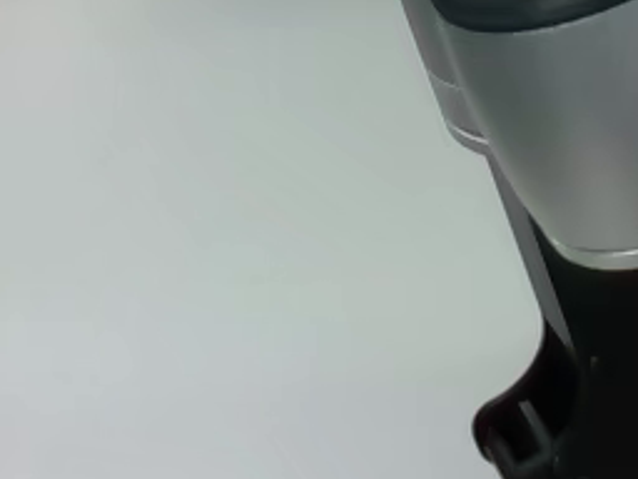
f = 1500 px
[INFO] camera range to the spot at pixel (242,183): 50 centimetres
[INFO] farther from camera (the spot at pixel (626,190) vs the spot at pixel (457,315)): the spot at pixel (457,315)
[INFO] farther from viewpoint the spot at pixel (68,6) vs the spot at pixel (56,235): the spot at pixel (68,6)
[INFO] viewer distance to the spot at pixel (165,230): 49 centimetres
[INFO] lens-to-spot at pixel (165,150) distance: 52 centimetres
